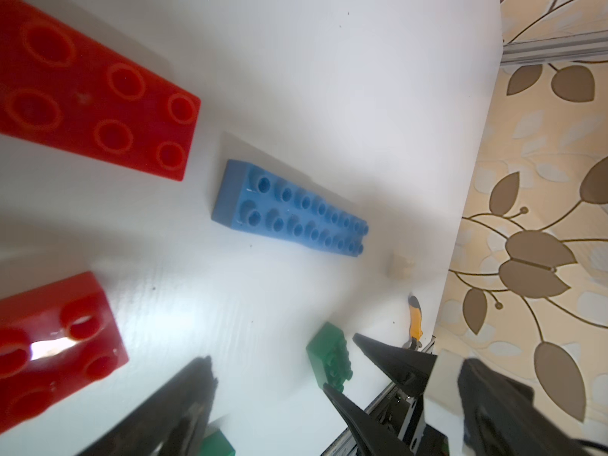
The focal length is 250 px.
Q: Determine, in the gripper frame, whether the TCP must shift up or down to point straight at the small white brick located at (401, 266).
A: down
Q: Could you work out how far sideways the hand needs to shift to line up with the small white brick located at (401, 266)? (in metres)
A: right: 0.084
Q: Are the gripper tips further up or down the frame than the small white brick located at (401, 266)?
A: down
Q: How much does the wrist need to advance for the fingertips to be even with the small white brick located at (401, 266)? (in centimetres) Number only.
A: 21.3
